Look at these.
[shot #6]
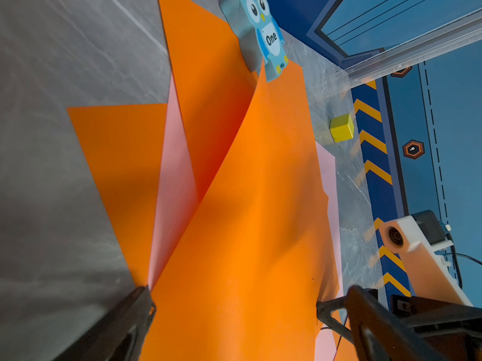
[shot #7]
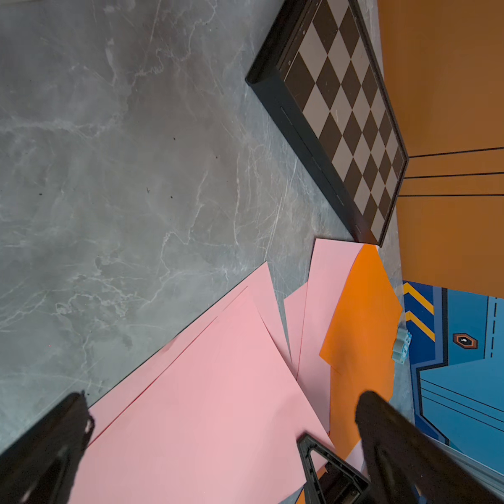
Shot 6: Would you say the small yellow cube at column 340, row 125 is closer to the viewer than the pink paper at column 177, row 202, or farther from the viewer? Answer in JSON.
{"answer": "farther"}
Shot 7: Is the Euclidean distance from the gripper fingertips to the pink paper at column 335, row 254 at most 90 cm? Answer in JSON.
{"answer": true}
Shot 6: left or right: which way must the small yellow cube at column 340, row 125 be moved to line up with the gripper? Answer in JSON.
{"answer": "left"}
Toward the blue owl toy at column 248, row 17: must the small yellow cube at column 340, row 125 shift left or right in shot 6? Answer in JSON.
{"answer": "left"}
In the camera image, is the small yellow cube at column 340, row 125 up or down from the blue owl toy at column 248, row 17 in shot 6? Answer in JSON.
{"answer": "down"}
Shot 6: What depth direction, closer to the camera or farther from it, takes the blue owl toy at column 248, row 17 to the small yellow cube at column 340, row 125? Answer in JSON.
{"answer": "farther"}
